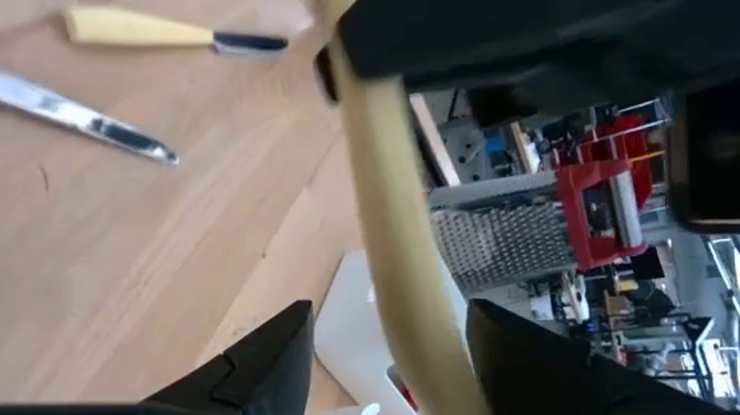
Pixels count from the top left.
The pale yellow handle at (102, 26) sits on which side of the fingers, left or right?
left
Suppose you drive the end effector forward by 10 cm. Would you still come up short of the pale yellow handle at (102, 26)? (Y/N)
Y.
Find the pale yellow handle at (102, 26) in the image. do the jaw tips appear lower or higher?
Lower.
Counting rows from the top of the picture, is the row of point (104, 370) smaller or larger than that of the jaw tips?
Larger.
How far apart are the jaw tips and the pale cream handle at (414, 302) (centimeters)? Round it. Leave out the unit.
2
